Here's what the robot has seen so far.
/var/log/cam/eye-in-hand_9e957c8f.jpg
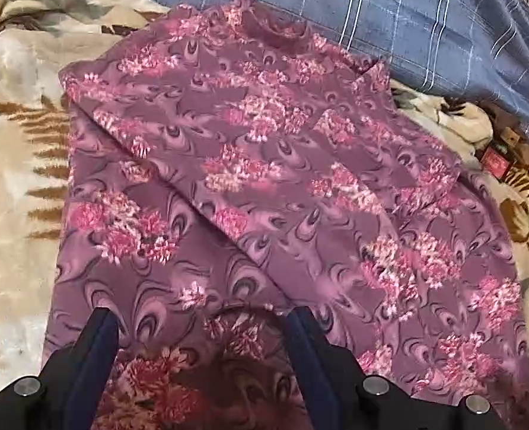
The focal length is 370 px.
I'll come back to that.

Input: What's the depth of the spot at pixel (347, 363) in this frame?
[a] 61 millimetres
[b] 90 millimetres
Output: b
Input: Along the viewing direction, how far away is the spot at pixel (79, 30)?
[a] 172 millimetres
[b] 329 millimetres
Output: b
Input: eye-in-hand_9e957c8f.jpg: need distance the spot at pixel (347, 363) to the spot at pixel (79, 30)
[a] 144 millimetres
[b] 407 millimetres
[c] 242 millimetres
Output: b
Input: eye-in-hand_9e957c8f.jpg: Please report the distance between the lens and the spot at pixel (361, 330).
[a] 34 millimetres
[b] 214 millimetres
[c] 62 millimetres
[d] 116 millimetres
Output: b
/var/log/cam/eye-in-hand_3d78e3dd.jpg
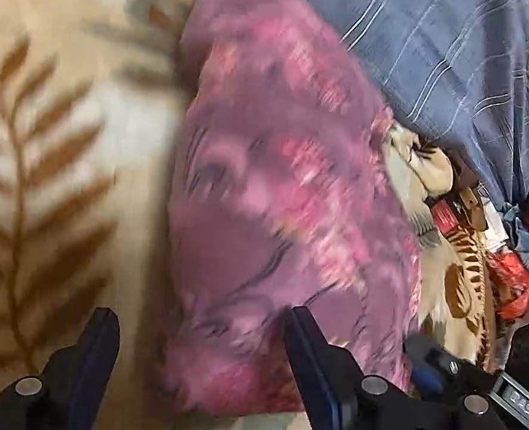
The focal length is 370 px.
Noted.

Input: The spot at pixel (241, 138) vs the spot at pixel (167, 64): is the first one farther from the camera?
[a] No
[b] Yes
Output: a
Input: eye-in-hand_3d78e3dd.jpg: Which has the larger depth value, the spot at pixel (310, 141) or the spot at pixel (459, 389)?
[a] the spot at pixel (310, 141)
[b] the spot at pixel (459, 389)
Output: b
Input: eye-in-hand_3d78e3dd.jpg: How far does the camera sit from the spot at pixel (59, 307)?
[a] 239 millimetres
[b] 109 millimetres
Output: b
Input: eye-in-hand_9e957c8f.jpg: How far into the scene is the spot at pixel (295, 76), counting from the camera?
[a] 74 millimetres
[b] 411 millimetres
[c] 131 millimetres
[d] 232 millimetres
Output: b
